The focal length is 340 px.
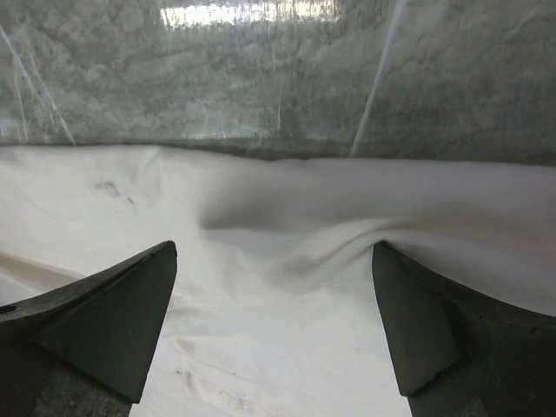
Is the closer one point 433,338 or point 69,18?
point 433,338

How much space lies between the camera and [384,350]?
0.597 feet

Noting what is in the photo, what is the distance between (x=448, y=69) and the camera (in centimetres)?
10.5

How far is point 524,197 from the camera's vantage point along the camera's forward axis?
0.387 feet

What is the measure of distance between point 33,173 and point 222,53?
0.15m

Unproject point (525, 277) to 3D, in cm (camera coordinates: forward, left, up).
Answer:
(13.3, -9.5, -2.8)

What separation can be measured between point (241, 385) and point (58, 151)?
0.649 ft

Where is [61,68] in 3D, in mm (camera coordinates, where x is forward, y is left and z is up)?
(156, 103, 64)

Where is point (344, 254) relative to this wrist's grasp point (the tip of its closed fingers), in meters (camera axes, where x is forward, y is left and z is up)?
(0.008, -0.033, -0.003)

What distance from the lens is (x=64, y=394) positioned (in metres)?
0.08

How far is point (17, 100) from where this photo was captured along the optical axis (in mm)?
176

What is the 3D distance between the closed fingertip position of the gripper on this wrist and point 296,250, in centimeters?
2.0

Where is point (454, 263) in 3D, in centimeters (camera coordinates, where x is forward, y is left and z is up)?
(14.1, -7.0, -2.4)

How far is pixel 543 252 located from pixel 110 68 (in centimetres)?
18.9

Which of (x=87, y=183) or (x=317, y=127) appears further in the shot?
(x=87, y=183)

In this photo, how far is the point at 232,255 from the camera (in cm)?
18.3

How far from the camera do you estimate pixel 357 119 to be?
0.12m

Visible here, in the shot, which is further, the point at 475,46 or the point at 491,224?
the point at 491,224

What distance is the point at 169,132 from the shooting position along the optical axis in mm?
154

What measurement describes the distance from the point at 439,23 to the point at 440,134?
3.5 centimetres

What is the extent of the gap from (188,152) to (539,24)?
5.23 inches

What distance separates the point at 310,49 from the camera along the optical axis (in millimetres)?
116

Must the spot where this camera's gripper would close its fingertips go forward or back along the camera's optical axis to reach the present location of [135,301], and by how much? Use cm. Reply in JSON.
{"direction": "back", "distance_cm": 4.0}

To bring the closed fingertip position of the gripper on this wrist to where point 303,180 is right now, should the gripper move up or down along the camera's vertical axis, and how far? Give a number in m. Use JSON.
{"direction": "up", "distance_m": 0.030}

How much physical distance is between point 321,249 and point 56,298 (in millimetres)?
106

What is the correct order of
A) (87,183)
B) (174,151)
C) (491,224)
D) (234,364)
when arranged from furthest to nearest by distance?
1. (234,364)
2. (87,183)
3. (174,151)
4. (491,224)

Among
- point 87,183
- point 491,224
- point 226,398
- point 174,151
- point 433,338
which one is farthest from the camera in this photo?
point 226,398
